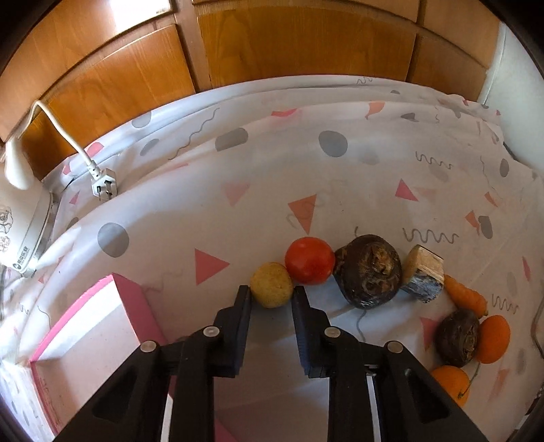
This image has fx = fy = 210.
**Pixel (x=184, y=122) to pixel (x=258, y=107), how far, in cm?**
The Euclidean distance from pixel (x=184, y=122) to pixel (x=258, y=107) measures 9.4 cm.

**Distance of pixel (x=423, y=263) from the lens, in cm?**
Pixel (x=423, y=263) appears at a camera distance of 10.4 cm.

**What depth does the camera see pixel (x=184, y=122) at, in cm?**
Pixel (x=184, y=122) has a depth from the camera of 21.6 cm.

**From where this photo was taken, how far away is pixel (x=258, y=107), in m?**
Pixel (x=258, y=107) is at a depth of 0.210 m.

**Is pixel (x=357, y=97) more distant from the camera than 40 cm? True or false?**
false

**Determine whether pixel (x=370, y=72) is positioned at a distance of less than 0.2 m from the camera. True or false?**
false

